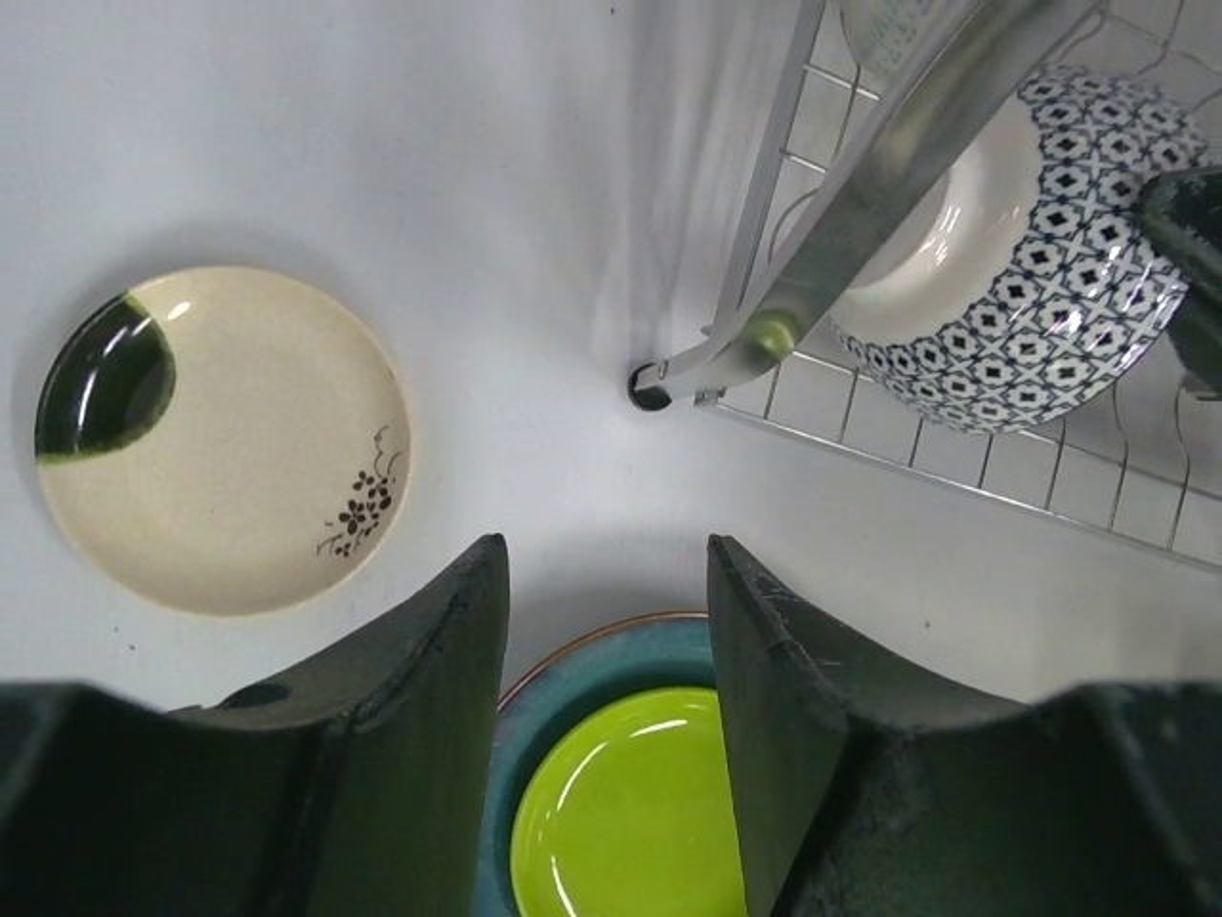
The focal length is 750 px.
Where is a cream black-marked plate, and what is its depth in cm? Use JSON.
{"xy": [222, 430], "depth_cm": 33.0}
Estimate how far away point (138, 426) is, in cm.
32.2
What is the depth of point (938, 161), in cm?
16.0
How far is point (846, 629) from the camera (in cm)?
9.6
